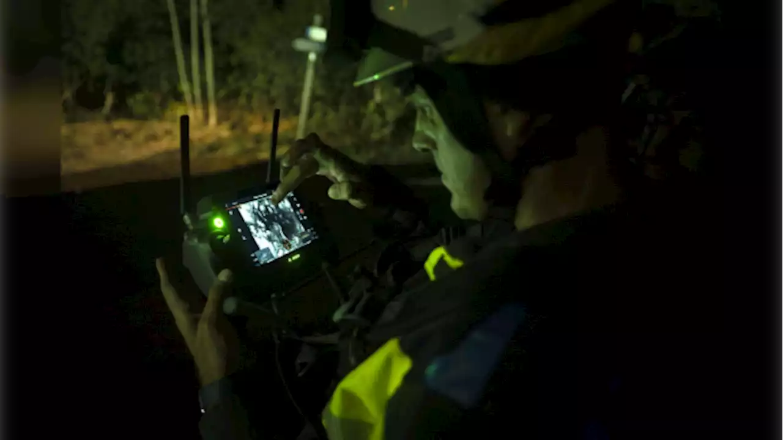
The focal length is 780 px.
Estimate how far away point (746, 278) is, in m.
0.719
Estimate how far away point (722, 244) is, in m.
0.732
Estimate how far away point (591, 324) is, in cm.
68.6
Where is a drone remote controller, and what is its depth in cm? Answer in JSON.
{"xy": [249, 234], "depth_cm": 108.3}
